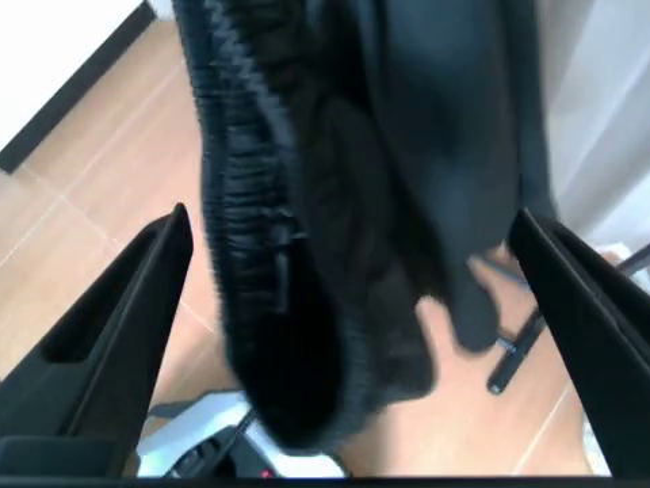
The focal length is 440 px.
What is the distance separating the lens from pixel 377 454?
1.122 metres

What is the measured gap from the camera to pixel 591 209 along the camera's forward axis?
102.0 centimetres

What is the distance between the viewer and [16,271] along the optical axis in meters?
1.486

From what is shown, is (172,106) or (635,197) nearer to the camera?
(635,197)

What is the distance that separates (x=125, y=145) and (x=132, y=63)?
1.295ft

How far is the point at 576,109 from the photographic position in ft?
2.655

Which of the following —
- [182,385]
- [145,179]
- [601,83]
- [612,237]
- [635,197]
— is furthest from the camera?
[145,179]

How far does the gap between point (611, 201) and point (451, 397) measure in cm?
59.5

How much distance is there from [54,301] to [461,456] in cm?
131.1

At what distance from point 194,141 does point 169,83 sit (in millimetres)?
313

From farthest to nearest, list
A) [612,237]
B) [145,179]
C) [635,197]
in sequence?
[145,179], [612,237], [635,197]

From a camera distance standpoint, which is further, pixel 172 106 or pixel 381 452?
pixel 172 106

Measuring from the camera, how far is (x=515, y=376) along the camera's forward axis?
1.123 metres

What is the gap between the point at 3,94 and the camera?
1440 millimetres

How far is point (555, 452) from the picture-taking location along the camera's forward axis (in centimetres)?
105.3

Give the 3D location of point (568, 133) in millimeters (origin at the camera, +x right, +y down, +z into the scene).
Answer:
(487, -221, 882)

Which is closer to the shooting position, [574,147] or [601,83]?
[601,83]

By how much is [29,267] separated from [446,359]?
1.387 meters

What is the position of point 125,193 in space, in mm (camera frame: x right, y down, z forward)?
(-701, -179, 1537)

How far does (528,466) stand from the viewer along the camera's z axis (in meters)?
1.050

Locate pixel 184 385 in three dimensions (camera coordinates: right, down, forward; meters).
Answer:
(-0.406, 0.410, 1.270)

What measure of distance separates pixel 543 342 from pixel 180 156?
1.279m

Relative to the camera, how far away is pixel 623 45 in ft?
2.189
